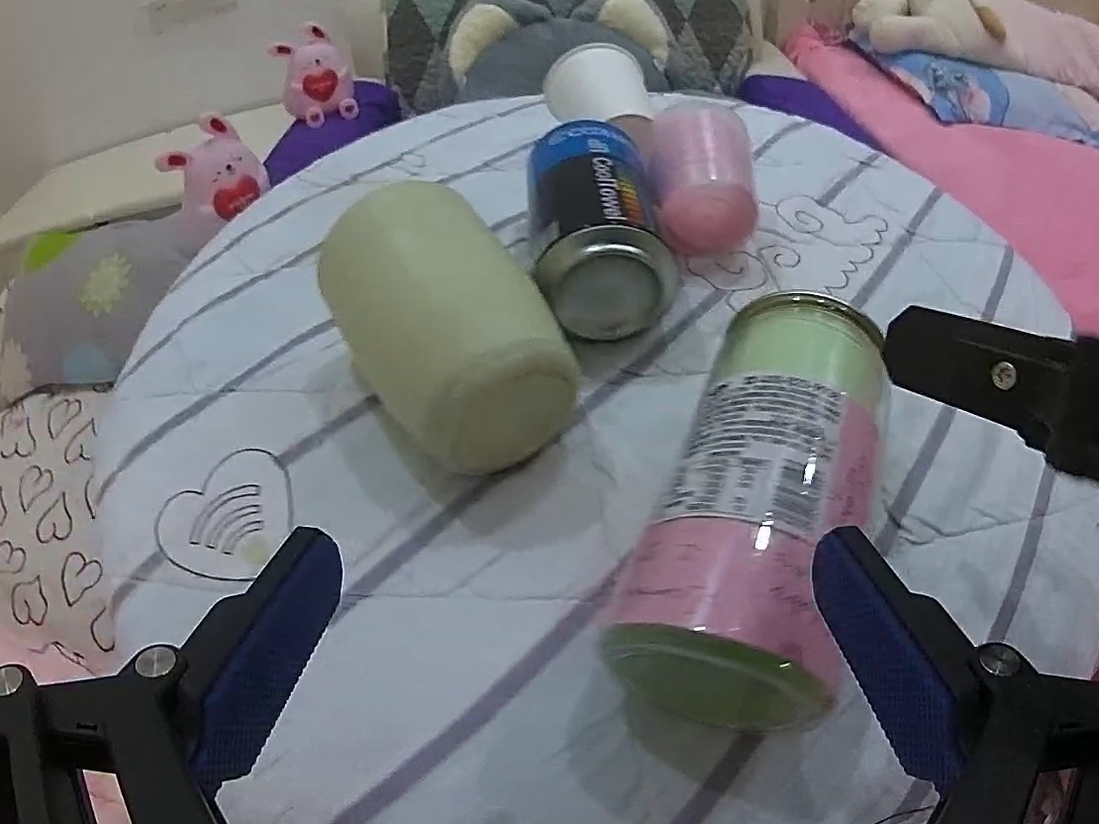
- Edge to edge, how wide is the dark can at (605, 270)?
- Approximately 5.4cm.
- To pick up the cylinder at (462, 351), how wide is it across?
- Approximately 7.0cm.
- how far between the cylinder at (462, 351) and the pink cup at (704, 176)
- Approximately 16.5cm.
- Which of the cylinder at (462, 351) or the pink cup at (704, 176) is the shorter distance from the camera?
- The cylinder.
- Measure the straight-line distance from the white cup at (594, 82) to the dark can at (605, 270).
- Approximately 18.9cm.
